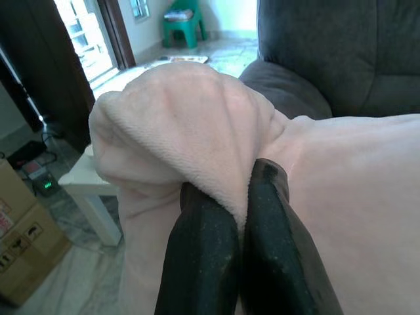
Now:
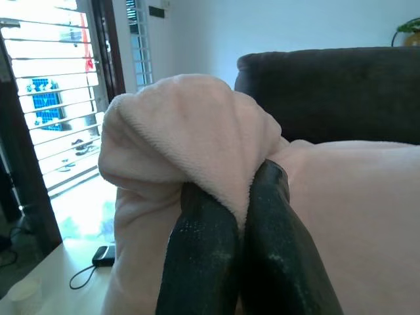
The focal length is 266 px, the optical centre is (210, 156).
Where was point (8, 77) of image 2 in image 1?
out of view
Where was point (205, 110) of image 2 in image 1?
moved
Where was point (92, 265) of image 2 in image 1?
hidden
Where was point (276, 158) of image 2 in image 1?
moved
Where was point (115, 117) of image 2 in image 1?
on the gripper
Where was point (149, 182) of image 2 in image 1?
on the gripper
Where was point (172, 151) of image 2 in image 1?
moved
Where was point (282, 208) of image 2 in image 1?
on the gripper
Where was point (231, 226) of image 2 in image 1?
on the gripper
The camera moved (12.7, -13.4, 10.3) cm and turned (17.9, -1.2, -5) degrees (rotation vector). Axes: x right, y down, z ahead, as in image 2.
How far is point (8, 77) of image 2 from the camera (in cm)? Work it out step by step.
Match in image 1: out of view, so can't triangulate
Depth: about 80.3 cm
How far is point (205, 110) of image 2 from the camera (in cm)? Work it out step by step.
Match in image 1: it moved, so can't triangulate
Depth: about 7.9 cm
